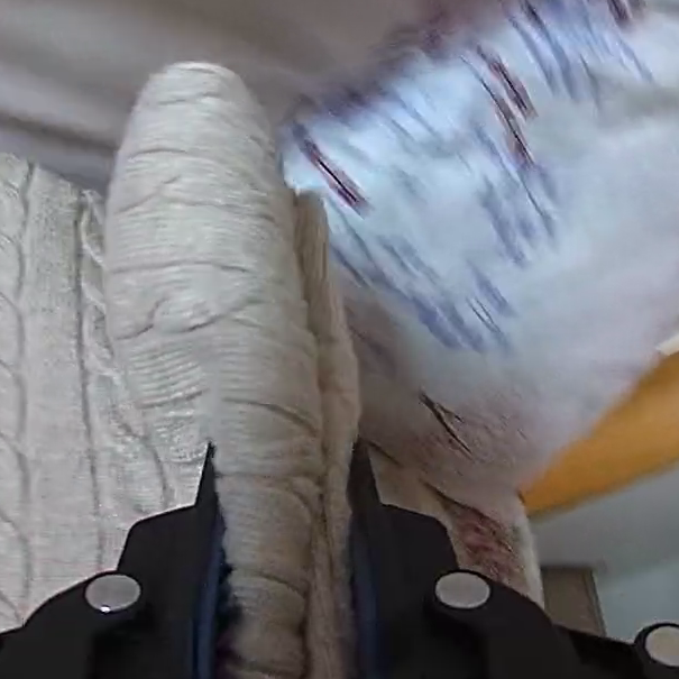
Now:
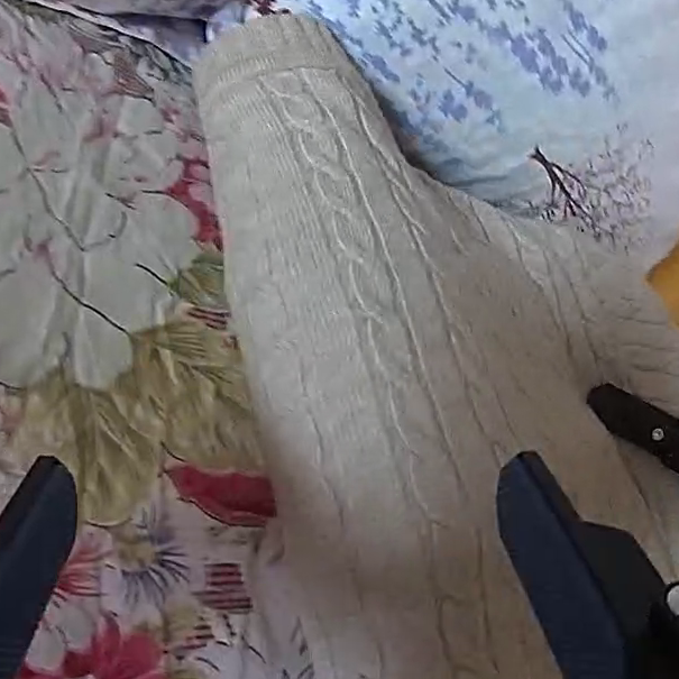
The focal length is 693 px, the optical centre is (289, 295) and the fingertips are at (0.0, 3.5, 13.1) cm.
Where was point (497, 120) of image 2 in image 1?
[391, 370]
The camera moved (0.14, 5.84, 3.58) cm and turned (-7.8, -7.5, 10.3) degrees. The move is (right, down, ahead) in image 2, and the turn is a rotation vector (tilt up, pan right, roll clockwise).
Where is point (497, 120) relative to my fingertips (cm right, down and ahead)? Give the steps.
In image 1: (391, 370)
Lens distortion: too large to triangulate
Estimated depth ≈ 31.1 cm
Right of the camera ≈ 9.9 cm
Down from the camera ≈ -8.3 cm
From the fingertips = (right, down, depth) - fingertips = (9.9, -8.3, 31.1) - (0.0, 3.5, 13.1) = (9.9, -11.8, 18.0) cm
Between the fingers? no
